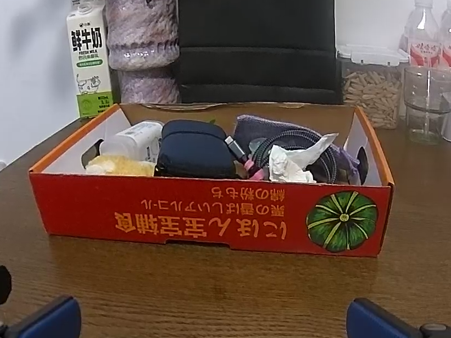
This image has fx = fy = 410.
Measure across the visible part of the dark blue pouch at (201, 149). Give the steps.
Real span ≈ 8.2 cm
Edge pixels: (159, 147), (239, 151)
Apparent span = √((239 − 159)² + (151 − 147)²) = 80 px
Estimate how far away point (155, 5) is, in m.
0.619
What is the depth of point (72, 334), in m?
0.125
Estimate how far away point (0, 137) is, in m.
0.985
